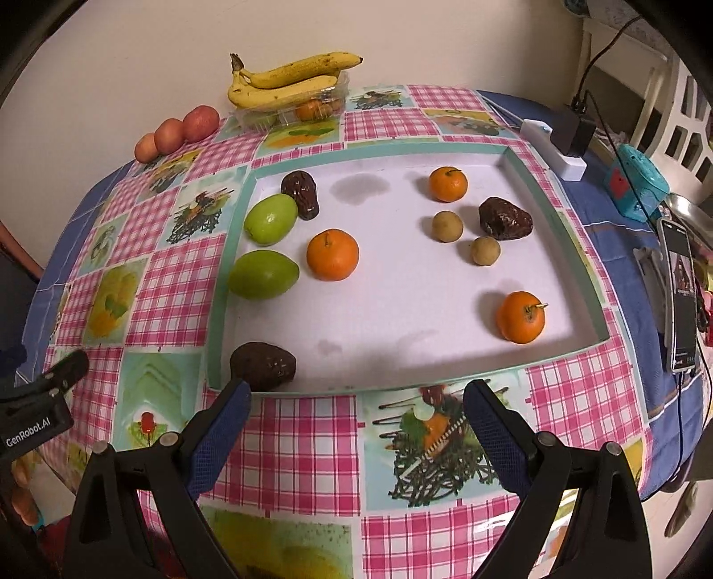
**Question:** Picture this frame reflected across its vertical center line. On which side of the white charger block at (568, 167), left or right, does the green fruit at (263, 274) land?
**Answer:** right

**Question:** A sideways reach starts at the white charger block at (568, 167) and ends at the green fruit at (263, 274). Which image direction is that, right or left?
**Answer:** left

